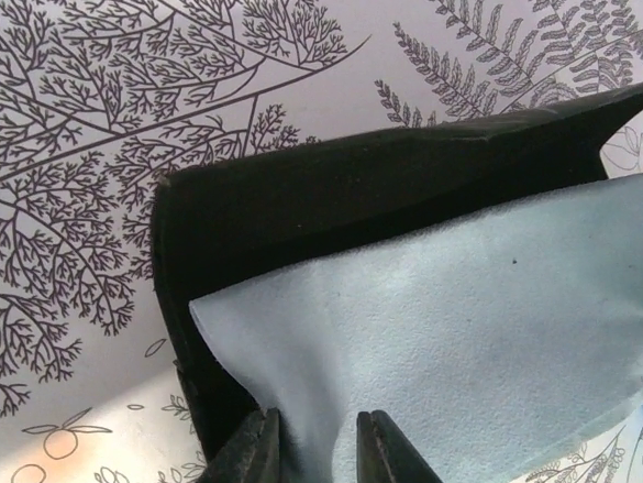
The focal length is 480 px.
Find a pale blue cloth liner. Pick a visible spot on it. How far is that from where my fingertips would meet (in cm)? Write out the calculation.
Where the fingertips would meet: at (317, 434), depth ≈ 9.5 cm
Pale blue cloth liner: at (496, 327), depth ≈ 11.9 cm
Forward = object depth − fingertip depth = 11.9 − 9.5 = 2.4 cm
Right of the fingertips ≈ 4.5 cm
Down from the fingertips ≈ -1.8 cm
Straight-line distance = √(forward² + right² + down²) = √(2.4² + 4.5² + (-1.8)²) = 5.4 cm
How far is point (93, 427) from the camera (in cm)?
10.7
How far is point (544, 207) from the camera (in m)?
0.121
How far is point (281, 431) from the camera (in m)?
0.095
